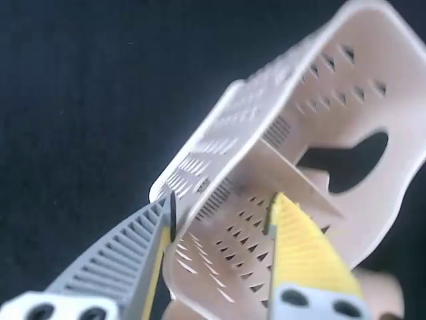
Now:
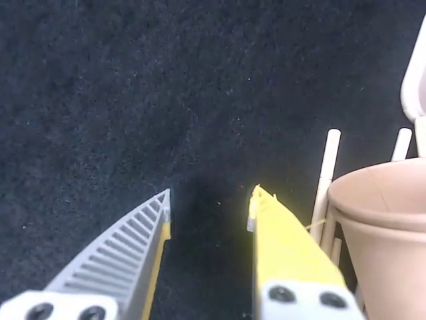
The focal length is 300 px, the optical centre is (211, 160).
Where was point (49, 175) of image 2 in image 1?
out of view
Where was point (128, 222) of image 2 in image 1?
on the gripper
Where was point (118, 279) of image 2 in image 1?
on the gripper
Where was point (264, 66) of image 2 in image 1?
hidden
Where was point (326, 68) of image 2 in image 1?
hidden
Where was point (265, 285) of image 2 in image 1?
on the gripper
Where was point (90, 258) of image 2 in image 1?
on the gripper
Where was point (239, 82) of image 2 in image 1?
hidden
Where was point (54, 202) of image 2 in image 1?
out of view
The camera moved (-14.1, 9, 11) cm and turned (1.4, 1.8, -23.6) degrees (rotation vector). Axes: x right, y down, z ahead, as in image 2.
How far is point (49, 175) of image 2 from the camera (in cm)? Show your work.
Match in image 1: out of view, so can't triangulate
Depth by eye ≈ 14.5 cm
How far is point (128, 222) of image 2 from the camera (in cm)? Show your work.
Match in image 1: it moves with the camera, so can't triangulate
Depth by eye ≈ 10.8 cm
